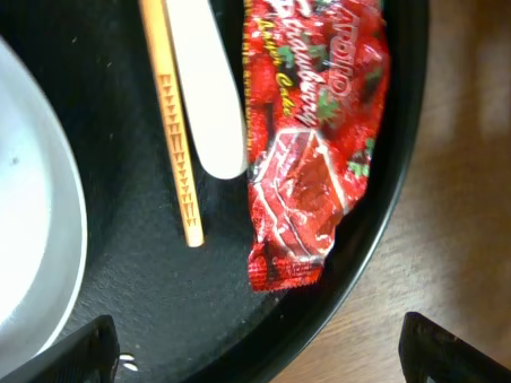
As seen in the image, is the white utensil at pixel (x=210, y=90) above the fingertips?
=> yes
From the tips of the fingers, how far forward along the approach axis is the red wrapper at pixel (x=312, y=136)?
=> 7.9 cm
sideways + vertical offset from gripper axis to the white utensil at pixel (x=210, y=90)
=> 1.9 cm to the left; 4.9 cm up
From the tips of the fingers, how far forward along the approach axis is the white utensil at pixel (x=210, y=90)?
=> 7.7 cm
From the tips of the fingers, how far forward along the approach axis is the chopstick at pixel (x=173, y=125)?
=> 7.2 cm
